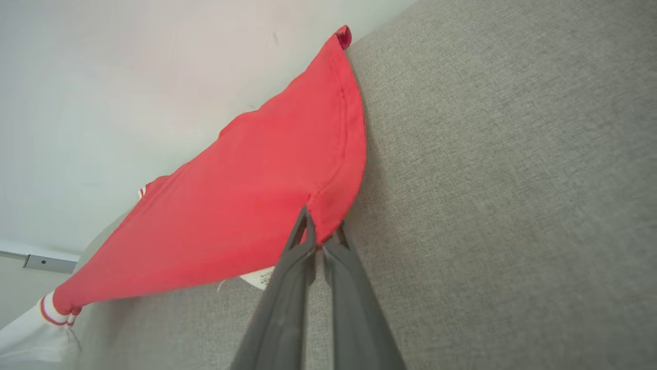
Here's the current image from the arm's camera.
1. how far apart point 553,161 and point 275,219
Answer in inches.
About 6.0 in
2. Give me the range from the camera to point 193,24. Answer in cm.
About 34.0 cm
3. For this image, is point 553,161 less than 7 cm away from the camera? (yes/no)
No
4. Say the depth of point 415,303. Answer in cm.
About 11.9 cm
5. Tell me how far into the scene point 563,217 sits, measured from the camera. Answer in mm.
About 102 mm
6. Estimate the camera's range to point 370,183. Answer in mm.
About 159 mm
